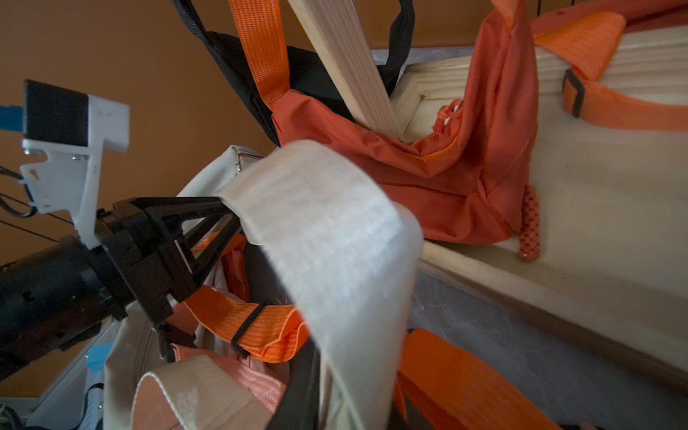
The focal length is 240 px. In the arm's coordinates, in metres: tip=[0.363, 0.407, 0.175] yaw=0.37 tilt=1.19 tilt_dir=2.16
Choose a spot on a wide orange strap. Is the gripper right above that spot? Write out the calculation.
Wide orange strap: pixel (256, 15)
Going straight down, the gripper lands at: (424, 384)
Offset right in the picture ≈ -0.037 m
Offset up in the picture ≈ 0.209 m
Picture right, in the arm's axes = (cos(yaw), sin(yaw)) = (cos(0.37), sin(0.37)) = (0.932, 0.362)
Picture up, in the arm's axes = (-sin(yaw), cos(yaw)) = (-0.362, 0.932)
Move = offset right × picture right + offset up × picture up = -0.037 × (0.932, 0.362) + 0.209 × (-0.362, 0.932) = (-0.110, 0.181) m
Target = tip + move = (0.363, 0.407) + (-0.110, 0.181) = (0.253, 0.588) m
Length of the move = √((-0.110)² + 0.181²) = 0.212 m
Lined up (within 0.02 m)? 0.212 ≥ 0.02, so no
